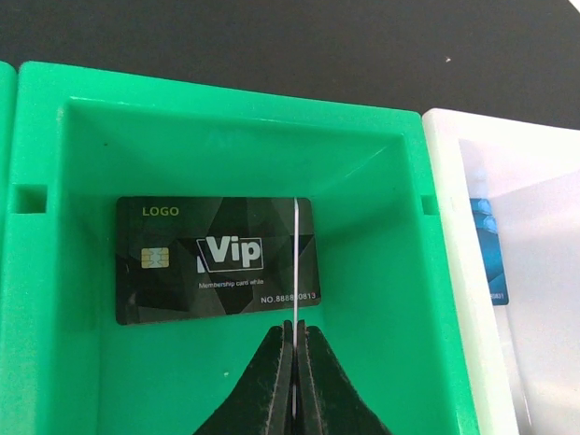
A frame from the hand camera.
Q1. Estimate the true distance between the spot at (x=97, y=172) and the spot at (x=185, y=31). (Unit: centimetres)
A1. About 11.5 centimeters

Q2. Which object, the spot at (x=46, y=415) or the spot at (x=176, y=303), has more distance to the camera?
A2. The spot at (x=176, y=303)

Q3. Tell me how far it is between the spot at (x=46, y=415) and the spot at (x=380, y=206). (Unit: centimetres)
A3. About 11.3 centimeters

